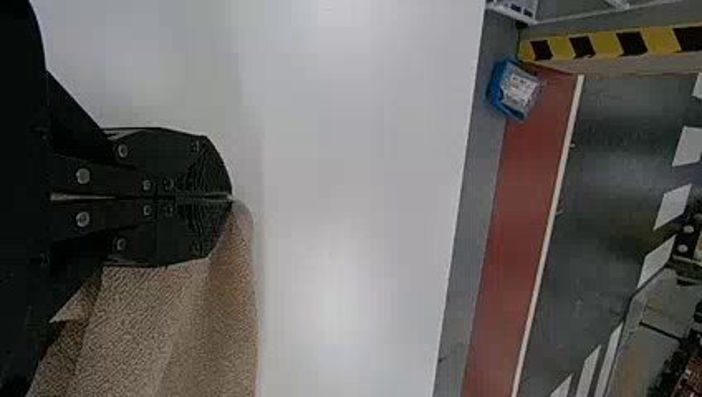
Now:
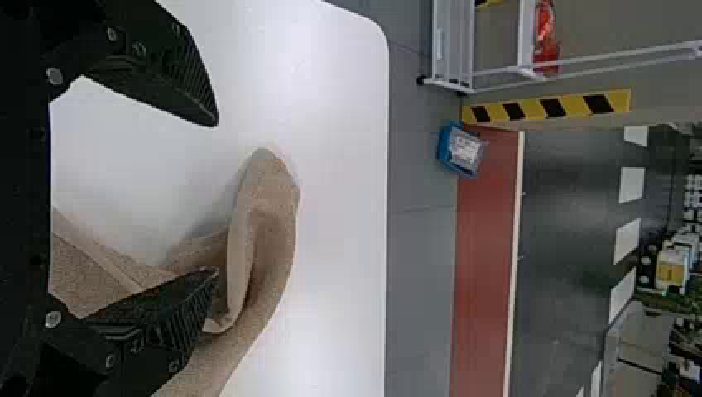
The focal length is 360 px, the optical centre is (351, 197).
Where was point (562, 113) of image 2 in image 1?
[642, 49]
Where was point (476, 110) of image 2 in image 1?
[536, 44]
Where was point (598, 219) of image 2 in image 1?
[646, 180]
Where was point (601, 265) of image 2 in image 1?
[641, 229]
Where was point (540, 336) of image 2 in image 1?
[566, 293]
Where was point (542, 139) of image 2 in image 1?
[601, 87]
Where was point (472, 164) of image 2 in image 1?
[524, 106]
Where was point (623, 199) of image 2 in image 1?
[678, 161]
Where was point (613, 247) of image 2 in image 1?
[656, 211]
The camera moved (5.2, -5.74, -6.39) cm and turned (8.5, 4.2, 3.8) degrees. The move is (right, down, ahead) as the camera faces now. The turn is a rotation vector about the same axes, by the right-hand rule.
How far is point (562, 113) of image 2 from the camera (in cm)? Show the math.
Match in image 1: (642, 49)
Lens distortion: small
Corrected for the turn = (642, 49) rotated by (-8.5, -4.2, -3.8) degrees = (581, 98)
Shift in x = 581 - 562 = 19 px
Pixels from centre = 581 - 351 = 230 px
Depth = (focal length * move right - pixels from centre * move ahead) / shift = (360 * 5.2 - 230 * (-6.39)) / 19 = (1872 - (-1469.7)) / 19 = 3341.7 / 19 = 175.9 cm
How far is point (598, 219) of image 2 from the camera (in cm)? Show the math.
Match in image 1: (646, 180)
Lens distortion: small
Corrected for the turn = (646, 180) rotated by (-8.5, -4.2, -3.8) degrees = (604, 215)
Shift in x = 604 - 598 = 6 px, too small to triangulate
Depth ~ 456.8 cm
